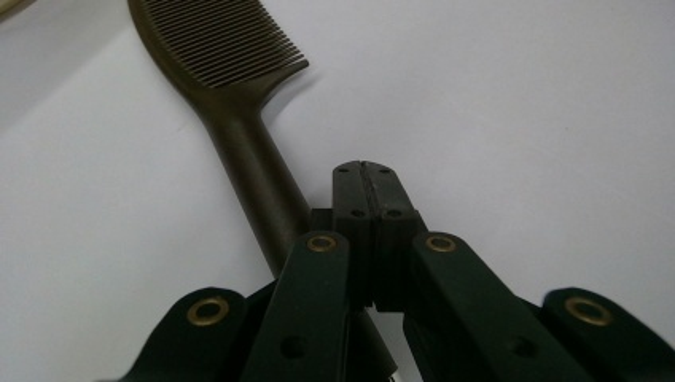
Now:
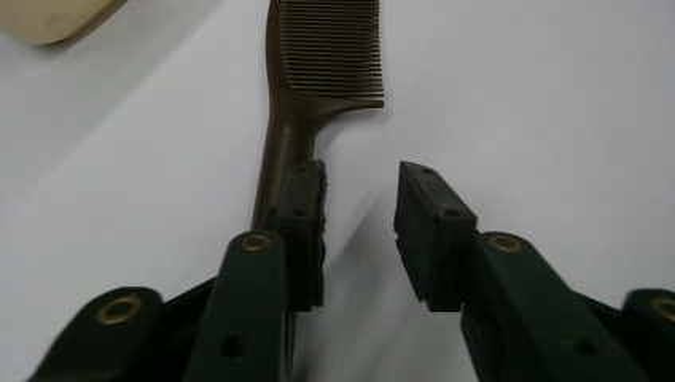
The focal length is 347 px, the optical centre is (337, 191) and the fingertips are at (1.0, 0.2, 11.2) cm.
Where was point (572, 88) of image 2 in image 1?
[541, 87]
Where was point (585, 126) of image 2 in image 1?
[554, 127]
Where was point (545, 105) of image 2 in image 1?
[514, 105]
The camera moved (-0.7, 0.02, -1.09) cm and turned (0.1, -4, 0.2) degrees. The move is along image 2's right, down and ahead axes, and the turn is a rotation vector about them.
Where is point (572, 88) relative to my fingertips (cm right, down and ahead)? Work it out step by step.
In image 1: (541, 87)
Lens distortion: small
Corrected for the turn = (541, 87) rotated by (-0.1, 4, -0.2) degrees = (575, 82)
Shift in y = 82 - 88 = -6 px, too small to triangulate
Depth ≈ 13.9 cm
Right of the camera = (x - centre x) × depth / focal length = (572 - 337) × 13.9 / 347 = 9.4 cm
Down from the camera = (y - centre y) × depth / focal length = (88 - 191) × 13.9 / 347 = -4.1 cm
Offset = (right, down, depth) - fingertips = (9.4, -4.1, 13.9) - (1.0, 0.2, 11.2) = (8.4, -4.3, 2.7) cm
Would closing now pinch that exact spot? no
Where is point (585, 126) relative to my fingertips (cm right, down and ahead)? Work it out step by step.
In image 1: (554, 127)
Lens distortion: small
Corrected for the turn = (554, 127) rotated by (-0.1, 4, -0.2) degrees = (589, 124)
Shift in x = 589 - 585 = 4 px, too small to triangulate
Depth ≈ 13.3 cm
Right of the camera = (x - centre x) × depth / focal length = (585 - 337) × 13.3 / 347 = 9.5 cm
Down from the camera = (y - centre y) × depth / focal length = (126 - 191) × 13.3 / 347 = -2.5 cm
Offset = (right, down, depth) - fingertips = (9.5, -2.5, 13.3) - (1.0, 0.2, 11.2) = (8.5, -2.7, 2.1) cm
Would closing now pinch that exact spot? no
